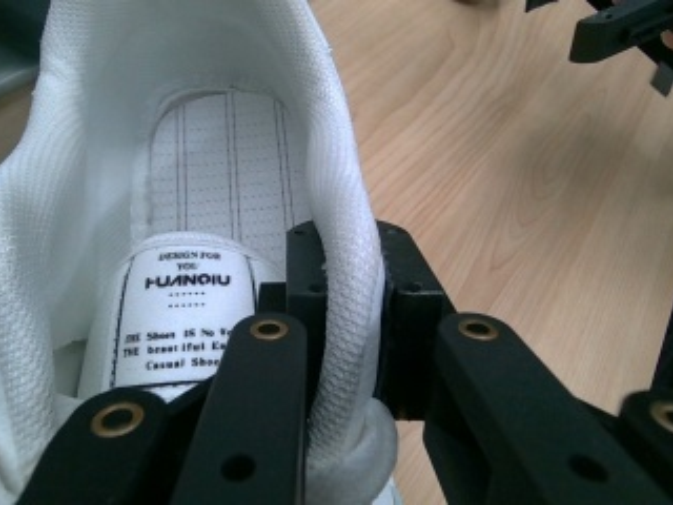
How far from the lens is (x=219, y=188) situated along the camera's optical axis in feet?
0.499

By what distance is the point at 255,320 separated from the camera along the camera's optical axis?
0.249 ft

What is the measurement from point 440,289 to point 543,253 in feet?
0.845

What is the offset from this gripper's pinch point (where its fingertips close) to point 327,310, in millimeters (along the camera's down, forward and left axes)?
(9, -29, 2)

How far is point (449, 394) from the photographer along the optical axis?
0.073m

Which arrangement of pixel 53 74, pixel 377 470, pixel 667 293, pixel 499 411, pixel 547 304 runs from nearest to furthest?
pixel 499 411 < pixel 377 470 < pixel 53 74 < pixel 547 304 < pixel 667 293

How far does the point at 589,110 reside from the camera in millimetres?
401

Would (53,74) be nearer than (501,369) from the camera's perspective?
No

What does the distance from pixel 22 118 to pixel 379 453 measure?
225mm

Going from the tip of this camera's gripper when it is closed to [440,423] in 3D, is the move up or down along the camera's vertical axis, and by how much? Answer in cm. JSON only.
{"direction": "down", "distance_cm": 2.7}

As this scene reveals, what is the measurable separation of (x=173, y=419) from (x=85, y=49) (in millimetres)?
100

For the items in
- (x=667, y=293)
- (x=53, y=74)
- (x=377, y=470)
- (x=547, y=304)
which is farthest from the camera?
(x=667, y=293)

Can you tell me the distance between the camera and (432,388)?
81 millimetres

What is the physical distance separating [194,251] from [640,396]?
99 mm

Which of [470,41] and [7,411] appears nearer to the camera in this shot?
[7,411]

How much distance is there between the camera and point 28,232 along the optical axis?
0.087 m

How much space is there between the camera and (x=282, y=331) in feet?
0.242

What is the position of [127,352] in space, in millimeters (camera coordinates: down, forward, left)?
(22, 96, 46)

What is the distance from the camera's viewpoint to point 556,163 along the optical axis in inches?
14.00

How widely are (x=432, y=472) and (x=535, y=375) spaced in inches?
7.22

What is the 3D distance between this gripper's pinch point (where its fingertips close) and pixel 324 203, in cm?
2.4

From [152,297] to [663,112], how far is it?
508 millimetres

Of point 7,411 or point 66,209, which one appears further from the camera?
point 66,209

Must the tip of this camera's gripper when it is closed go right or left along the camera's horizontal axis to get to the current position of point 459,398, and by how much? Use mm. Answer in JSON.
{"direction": "right", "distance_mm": 17}

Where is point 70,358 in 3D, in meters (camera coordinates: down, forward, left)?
(0.026, 0.105, 0.065)

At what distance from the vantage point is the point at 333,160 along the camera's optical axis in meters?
0.093

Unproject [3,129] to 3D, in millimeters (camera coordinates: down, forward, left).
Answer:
(-58, 201, 157)
